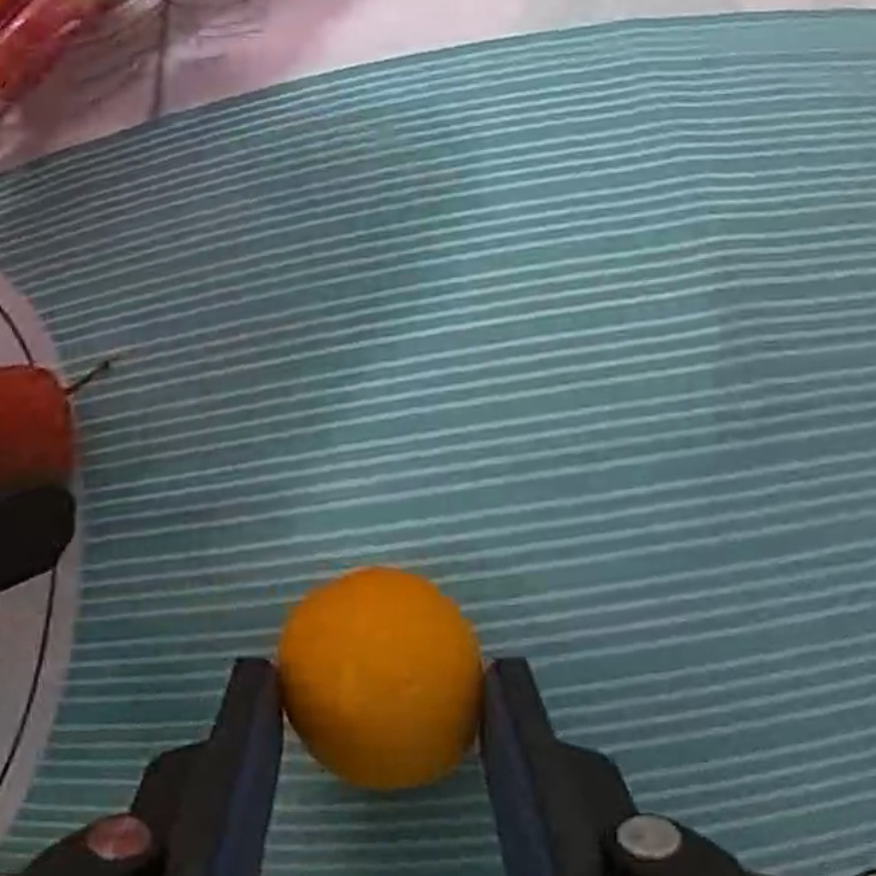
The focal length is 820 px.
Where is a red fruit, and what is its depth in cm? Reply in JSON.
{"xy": [8, 431], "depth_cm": 14.6}
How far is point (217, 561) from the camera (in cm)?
15.5
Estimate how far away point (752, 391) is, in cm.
14.2
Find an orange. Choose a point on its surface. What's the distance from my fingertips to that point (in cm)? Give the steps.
Where the fingertips would meet: pixel (385, 693), depth ≈ 12.9 cm
Orange: pixel (379, 661), depth ≈ 11.2 cm
Ahead = object depth - fingertip depth = 11.2 - 12.9 = -1.7 cm
Right of the fingertips ≈ -0.1 cm
Down from the fingertips ≈ -1.0 cm
Straight-line distance = √(ahead² + right² + down²) = √((-1.7)² + (-0.1)² + (-1.0)²) = 2.0 cm
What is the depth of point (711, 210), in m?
0.155
